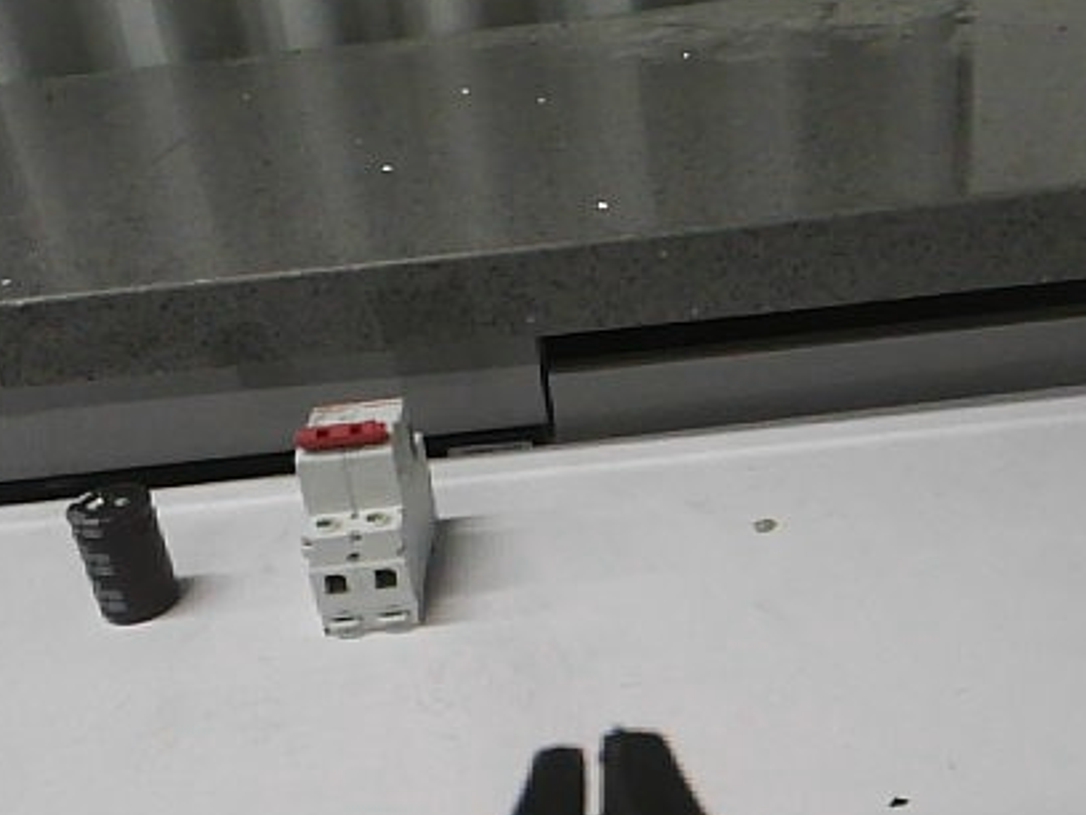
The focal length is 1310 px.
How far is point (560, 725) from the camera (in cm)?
41.7
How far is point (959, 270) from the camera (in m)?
0.546
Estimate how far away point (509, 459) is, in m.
0.585
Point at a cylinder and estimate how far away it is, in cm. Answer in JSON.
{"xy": [115, 528], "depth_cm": 48.3}
